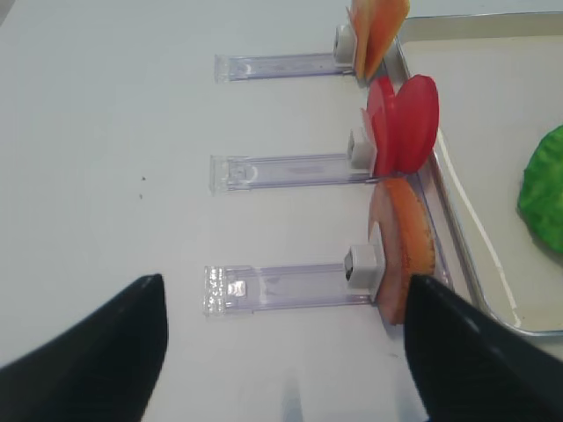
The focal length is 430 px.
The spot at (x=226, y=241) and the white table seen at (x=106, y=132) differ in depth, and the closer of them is the spot at (x=226, y=241).
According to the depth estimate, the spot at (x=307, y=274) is 33.7 cm from the camera.
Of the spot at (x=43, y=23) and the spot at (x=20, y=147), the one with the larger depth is the spot at (x=43, y=23).
